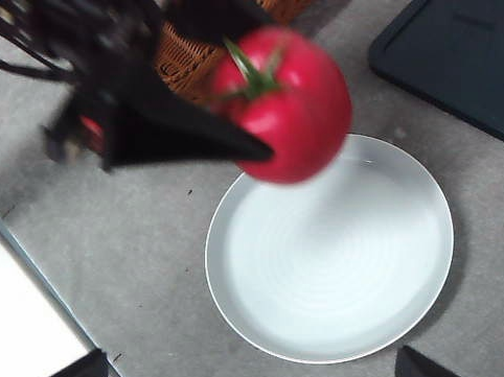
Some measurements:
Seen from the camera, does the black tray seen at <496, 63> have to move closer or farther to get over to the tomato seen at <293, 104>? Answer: closer
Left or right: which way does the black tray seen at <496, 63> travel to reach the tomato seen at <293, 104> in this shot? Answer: left
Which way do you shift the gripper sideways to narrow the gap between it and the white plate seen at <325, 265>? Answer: right
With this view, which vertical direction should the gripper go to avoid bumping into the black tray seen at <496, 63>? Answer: down
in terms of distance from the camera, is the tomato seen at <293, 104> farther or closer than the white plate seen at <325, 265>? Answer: closer
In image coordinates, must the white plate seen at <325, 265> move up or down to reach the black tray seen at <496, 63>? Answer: up
